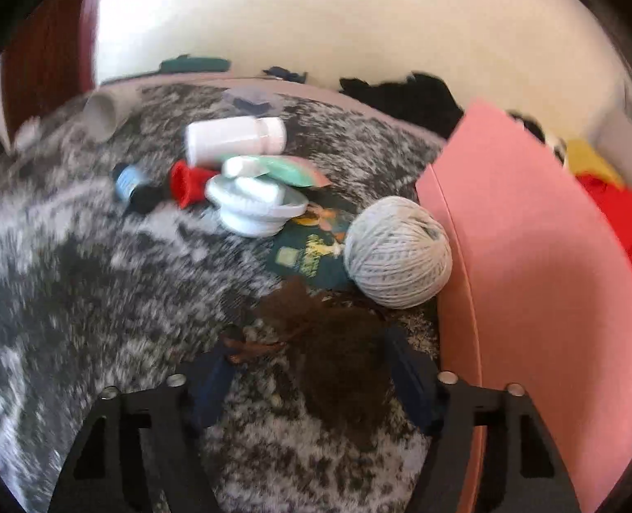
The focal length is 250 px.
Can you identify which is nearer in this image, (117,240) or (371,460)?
(371,460)

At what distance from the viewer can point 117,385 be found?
79 mm

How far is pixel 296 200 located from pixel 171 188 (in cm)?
9.6

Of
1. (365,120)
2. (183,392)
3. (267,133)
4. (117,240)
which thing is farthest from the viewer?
(365,120)

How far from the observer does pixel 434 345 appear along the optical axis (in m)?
0.141

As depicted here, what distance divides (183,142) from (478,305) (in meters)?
0.276

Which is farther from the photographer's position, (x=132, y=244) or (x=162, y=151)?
(x=162, y=151)

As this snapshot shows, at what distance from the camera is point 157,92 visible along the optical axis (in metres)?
0.268

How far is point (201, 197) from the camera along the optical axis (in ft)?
0.516

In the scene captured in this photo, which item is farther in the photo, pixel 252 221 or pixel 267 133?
pixel 267 133

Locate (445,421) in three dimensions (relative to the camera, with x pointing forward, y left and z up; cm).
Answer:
(5.2, -3.6, -4.5)

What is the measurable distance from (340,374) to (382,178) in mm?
192

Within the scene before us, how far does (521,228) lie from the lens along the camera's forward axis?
0.315 feet

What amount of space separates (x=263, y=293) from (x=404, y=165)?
231mm

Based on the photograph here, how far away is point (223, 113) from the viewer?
0.253m

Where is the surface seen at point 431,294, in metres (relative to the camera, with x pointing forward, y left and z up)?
(0.129, -0.064, -0.021)

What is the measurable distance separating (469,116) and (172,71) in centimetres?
55.2

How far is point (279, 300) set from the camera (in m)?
0.132

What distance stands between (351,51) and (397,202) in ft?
1.688

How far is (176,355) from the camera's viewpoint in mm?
99

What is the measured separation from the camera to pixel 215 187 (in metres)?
0.136

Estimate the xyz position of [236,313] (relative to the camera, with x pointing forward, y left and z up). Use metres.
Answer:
(0.122, 0.041, -0.029)

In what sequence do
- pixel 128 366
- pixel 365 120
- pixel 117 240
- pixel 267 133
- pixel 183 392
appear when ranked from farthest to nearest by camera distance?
pixel 365 120, pixel 267 133, pixel 117 240, pixel 128 366, pixel 183 392
